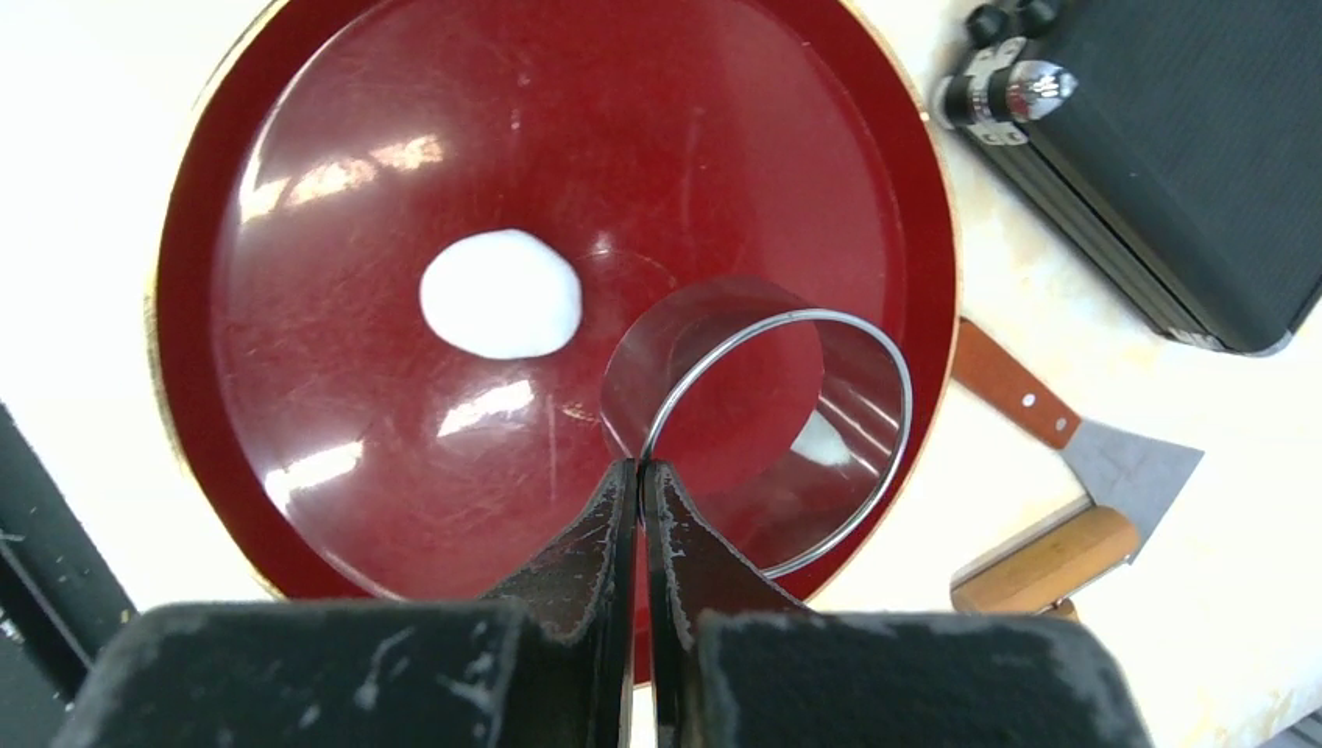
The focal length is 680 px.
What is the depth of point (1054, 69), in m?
0.23
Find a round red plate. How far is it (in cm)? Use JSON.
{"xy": [686, 133], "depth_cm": 26.1}
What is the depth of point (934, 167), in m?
0.28
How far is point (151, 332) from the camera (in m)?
0.20
